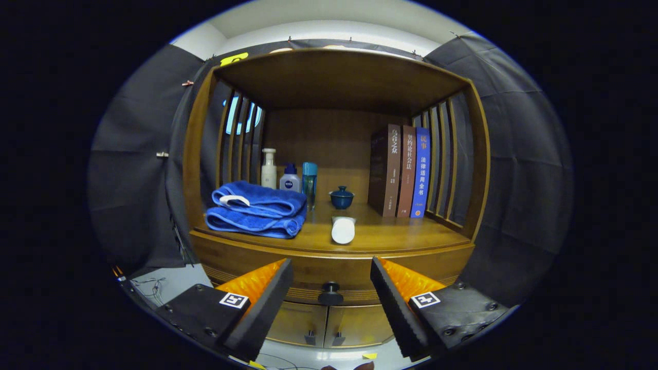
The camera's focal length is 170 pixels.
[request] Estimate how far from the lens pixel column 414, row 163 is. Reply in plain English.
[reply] Pixel column 414, row 163 sits about 0.379 m away.
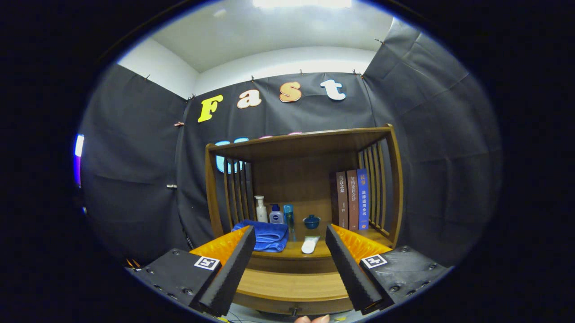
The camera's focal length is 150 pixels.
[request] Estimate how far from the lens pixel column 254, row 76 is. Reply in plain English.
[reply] Pixel column 254, row 76 sits about 1.199 m away.
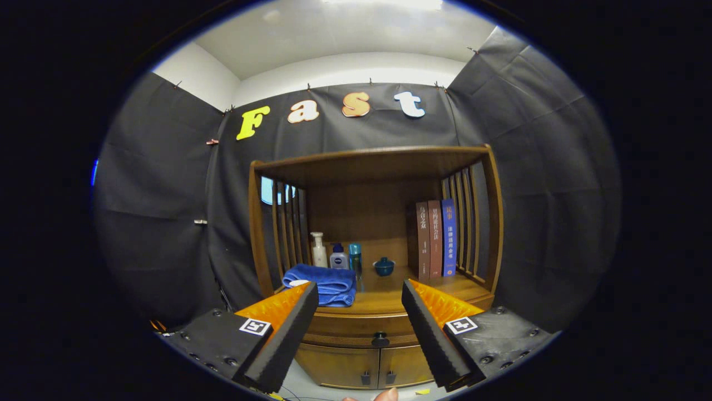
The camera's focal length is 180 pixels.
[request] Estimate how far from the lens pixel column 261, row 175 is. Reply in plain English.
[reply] Pixel column 261, row 175 sits about 0.387 m away.
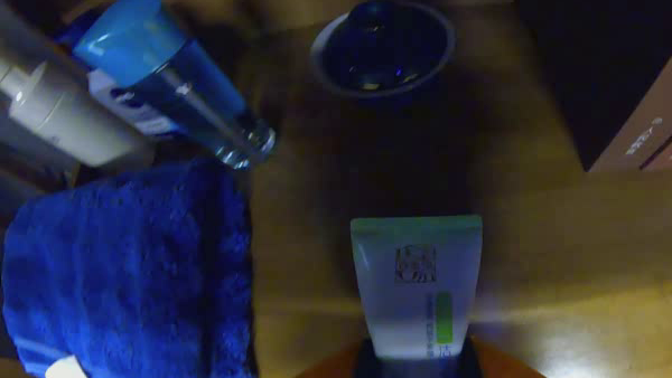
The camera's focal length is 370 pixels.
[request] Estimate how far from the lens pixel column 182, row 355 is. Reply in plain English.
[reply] Pixel column 182, row 355 sits about 0.135 m away.
